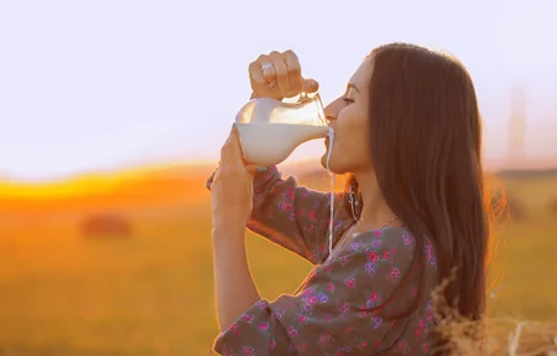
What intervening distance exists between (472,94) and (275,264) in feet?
34.1

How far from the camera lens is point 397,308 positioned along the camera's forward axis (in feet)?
6.83

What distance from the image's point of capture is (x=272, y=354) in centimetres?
201

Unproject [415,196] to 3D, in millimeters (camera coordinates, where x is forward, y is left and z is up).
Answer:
(2193, -330, -45)

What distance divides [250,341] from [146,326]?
255 inches

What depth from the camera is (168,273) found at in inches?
468

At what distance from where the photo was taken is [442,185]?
220 cm

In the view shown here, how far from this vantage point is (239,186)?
7.31 feet

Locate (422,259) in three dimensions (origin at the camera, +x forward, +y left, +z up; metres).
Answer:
(2.11, -0.34, -0.19)

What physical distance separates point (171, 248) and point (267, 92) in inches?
484

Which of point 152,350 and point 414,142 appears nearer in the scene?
point 414,142

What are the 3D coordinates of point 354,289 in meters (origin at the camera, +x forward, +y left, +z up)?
(2.03, -0.17, -0.25)

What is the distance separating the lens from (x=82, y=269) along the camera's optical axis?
12.1 meters

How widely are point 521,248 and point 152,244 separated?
5.86 metres

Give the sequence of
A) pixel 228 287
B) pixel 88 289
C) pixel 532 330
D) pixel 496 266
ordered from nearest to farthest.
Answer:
pixel 532 330 < pixel 228 287 < pixel 496 266 < pixel 88 289

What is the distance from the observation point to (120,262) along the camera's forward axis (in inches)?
505

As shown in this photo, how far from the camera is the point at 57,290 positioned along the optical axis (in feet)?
34.5

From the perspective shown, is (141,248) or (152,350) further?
(141,248)

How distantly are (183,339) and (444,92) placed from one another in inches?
233

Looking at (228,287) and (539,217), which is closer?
(228,287)

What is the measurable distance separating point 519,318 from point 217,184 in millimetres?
894

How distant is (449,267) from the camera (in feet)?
7.07

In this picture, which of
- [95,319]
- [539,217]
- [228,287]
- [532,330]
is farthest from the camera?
[539,217]
